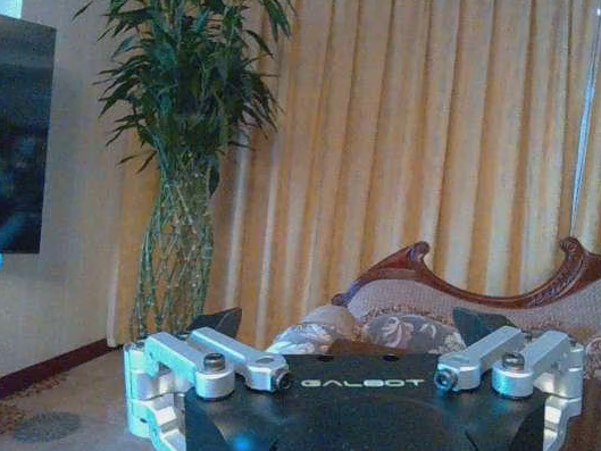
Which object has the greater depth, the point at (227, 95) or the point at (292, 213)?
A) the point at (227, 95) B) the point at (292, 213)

B) the point at (292, 213)

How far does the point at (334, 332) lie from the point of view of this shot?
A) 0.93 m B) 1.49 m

B) 1.49 m

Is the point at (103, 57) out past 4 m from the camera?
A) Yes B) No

B) No

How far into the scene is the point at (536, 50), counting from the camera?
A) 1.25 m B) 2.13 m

B) 2.13 m

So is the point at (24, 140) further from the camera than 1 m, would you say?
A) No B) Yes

B) Yes

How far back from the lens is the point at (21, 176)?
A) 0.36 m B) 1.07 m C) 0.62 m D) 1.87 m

D) 1.87 m

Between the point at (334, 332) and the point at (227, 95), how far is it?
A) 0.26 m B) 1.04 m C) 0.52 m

B) 1.04 m

